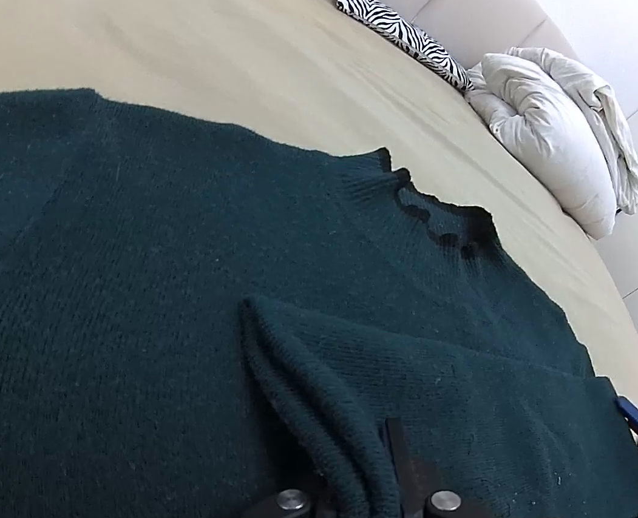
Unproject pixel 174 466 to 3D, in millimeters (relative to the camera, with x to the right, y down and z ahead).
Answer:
(-37, 48, 76)

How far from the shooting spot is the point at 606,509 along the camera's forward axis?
161 millimetres

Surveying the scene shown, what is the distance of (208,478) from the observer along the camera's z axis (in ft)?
0.256

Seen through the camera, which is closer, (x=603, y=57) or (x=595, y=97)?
(x=595, y=97)

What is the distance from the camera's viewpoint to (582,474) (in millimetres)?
169

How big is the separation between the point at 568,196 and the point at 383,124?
3.168 ft

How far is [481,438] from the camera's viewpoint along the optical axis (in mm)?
137

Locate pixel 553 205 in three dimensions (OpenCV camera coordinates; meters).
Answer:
(0.620, -0.170, 0.863)

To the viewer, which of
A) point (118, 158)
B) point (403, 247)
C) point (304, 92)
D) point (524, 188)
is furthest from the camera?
point (524, 188)

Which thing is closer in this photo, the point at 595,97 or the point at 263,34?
the point at 263,34

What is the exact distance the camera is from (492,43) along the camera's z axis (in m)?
1.297

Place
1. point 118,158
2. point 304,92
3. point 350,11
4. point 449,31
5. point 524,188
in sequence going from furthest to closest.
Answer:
point 449,31 > point 350,11 > point 524,188 > point 304,92 > point 118,158

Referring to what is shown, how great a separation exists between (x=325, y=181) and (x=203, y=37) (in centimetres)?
17.5

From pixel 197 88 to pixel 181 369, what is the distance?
16.5 centimetres

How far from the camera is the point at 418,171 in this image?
30.6cm

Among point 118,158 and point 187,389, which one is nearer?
point 187,389

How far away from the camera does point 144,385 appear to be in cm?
8.4

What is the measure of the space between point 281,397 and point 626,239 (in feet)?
7.373

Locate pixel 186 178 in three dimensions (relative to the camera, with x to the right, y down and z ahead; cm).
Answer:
(-5.2, -3.3, 14.0)

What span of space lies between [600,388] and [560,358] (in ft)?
0.236

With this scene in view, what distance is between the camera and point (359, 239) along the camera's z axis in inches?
7.14

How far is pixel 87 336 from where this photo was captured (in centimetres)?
8.3

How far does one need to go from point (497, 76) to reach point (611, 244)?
4.281ft
